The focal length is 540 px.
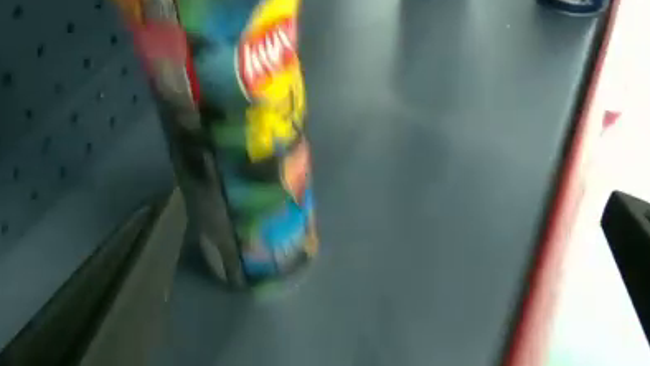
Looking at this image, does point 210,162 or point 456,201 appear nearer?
point 210,162

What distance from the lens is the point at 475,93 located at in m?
0.41

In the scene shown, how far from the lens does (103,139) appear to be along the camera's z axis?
371 millimetres

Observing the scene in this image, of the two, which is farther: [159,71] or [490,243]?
[490,243]

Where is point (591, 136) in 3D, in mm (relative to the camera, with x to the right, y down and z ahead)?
(196, -34, 391)

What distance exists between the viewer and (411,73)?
43.1cm

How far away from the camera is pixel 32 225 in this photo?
33.7 cm

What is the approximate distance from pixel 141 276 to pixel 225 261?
185 millimetres

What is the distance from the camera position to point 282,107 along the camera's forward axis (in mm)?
216

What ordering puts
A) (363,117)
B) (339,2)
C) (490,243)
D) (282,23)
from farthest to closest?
(339,2), (363,117), (490,243), (282,23)

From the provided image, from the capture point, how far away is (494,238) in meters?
0.32

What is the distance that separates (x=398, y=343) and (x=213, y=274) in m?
0.11

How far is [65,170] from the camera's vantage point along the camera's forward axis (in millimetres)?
348

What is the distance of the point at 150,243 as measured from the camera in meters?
0.11

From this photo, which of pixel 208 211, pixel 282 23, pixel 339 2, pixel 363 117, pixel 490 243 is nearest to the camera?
pixel 282 23

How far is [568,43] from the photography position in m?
0.45

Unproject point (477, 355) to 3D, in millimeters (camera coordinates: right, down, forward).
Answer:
(81, 92, 276)

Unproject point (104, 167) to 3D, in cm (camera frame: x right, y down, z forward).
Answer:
(-14.5, -0.9, 37.0)

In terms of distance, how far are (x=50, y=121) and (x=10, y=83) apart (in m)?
0.03

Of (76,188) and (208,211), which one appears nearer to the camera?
(208,211)

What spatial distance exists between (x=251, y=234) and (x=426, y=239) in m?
0.12

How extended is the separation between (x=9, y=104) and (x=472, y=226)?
10.62 inches

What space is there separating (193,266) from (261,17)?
0.18 metres
